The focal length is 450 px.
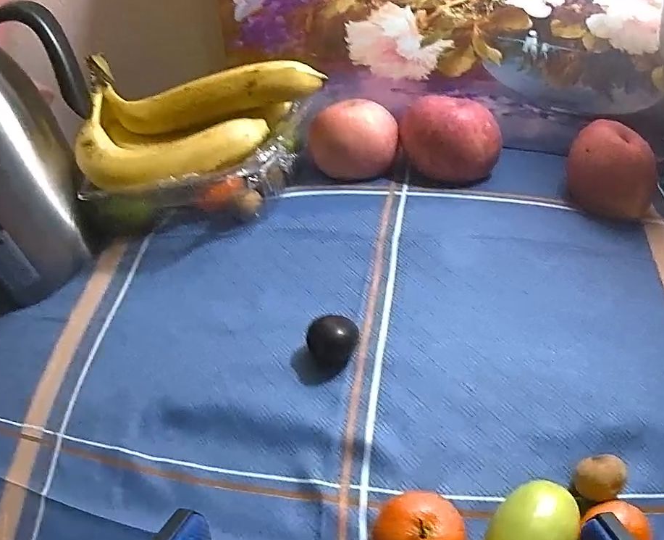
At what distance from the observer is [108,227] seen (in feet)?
1.212

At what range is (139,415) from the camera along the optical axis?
239 millimetres

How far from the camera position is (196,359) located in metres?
0.260

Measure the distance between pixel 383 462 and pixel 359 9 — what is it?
1.141 feet

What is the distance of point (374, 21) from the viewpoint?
34.0cm

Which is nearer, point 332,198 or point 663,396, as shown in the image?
point 663,396

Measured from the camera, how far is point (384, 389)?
0.228m

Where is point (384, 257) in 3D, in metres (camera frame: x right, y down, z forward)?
(0.034, -0.008, 0.295)

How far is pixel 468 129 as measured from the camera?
313 millimetres

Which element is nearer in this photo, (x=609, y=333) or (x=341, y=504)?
(x=341, y=504)

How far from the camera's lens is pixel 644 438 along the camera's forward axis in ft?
0.589

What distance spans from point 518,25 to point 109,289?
0.390 meters

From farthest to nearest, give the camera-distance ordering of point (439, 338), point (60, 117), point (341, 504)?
point (60, 117)
point (439, 338)
point (341, 504)

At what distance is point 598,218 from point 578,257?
5.5 cm

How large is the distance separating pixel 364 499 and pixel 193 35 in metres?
0.416

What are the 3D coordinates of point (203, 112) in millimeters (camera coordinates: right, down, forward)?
(-104, -130, 333)

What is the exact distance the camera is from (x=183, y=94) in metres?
0.326

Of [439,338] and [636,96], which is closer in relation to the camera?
[439,338]

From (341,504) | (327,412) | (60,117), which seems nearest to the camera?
(341,504)

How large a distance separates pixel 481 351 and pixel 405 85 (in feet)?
0.825

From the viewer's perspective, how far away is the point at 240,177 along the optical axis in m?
0.333

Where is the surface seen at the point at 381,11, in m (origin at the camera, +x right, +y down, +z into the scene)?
(0.032, -0.225, 0.334)

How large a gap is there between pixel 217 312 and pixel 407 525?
0.184 meters
